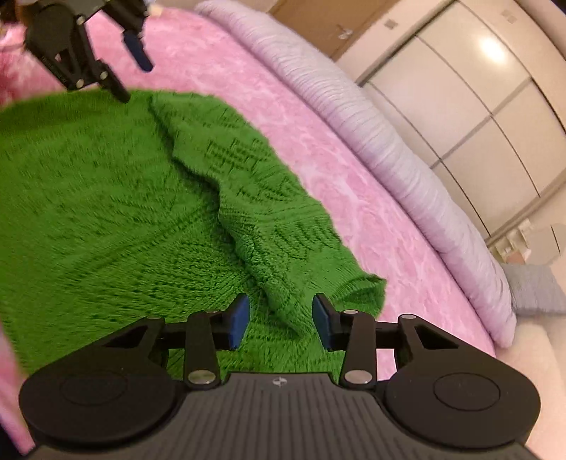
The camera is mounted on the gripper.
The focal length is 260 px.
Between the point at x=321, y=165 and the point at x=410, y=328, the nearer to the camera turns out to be the point at x=410, y=328.
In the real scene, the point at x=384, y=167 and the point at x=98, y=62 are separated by 0.760 metres, point to point.
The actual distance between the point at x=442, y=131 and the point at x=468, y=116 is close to 0.260 metres.
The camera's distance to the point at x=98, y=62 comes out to 0.166 metres.
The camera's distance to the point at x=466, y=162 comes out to 1.587 metres.
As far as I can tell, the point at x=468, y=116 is 1.451 metres from the camera.
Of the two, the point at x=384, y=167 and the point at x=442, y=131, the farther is the point at x=442, y=131.
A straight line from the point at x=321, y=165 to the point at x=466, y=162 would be 1.739 metres long.
